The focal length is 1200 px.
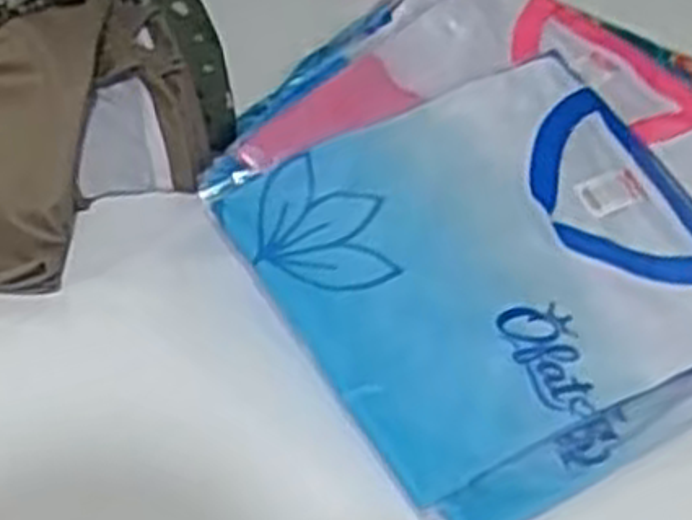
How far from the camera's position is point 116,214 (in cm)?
89.0

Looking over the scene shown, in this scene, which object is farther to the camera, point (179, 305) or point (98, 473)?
point (179, 305)

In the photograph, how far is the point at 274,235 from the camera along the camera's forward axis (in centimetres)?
82.7

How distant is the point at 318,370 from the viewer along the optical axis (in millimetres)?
791

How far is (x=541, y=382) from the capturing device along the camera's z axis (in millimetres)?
792

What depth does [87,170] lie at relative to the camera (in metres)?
0.882

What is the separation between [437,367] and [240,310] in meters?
0.138

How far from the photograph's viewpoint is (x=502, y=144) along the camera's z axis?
2.904 feet

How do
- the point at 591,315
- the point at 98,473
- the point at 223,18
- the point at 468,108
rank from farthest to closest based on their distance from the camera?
the point at 223,18 > the point at 468,108 > the point at 591,315 > the point at 98,473

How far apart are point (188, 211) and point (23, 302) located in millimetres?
142

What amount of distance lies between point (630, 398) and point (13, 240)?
43.9 centimetres

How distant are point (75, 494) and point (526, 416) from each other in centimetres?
29.0

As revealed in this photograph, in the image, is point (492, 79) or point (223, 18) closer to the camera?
point (492, 79)

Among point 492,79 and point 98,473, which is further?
point 492,79

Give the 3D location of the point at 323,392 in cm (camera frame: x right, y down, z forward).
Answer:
(-1.5, 8.6, 78.3)

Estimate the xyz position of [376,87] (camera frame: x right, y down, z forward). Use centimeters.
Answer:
(2.2, -12.8, 92.3)

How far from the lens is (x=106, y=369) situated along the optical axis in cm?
79.1

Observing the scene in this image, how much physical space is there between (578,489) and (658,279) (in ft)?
0.556

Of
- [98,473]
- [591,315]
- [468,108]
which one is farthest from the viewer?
[468,108]

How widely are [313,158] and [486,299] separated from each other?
0.523 ft

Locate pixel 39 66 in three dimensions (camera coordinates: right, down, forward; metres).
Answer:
(-0.222, -0.142, 0.871)

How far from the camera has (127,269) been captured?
0.848m

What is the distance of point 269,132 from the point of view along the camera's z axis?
2.916ft
